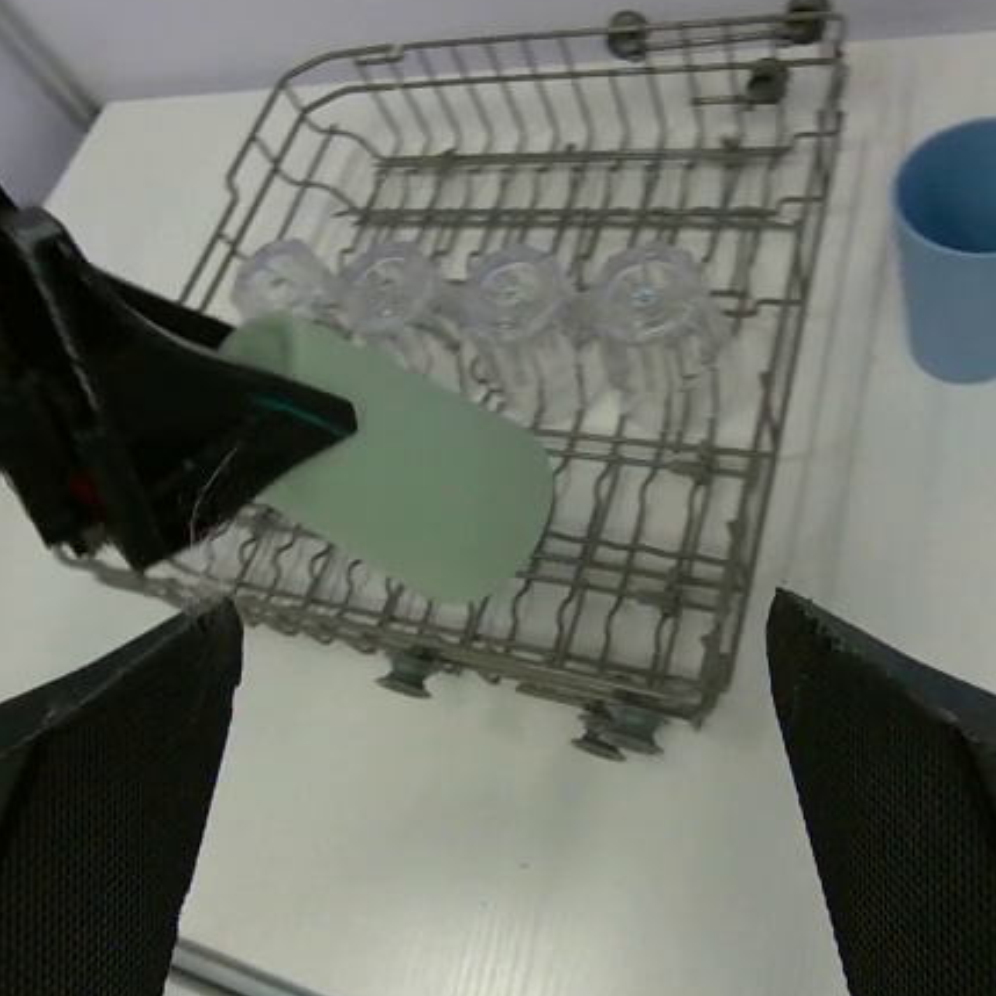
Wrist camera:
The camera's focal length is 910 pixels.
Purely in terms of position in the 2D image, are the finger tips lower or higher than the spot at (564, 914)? The finger tips are higher in the 2D image.
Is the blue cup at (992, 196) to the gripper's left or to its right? Right, I think.
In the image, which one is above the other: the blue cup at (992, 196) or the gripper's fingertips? In the image, the blue cup at (992, 196) is above the gripper's fingertips.
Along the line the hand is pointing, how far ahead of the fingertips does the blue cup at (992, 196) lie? Approx. 33.7 centimetres.
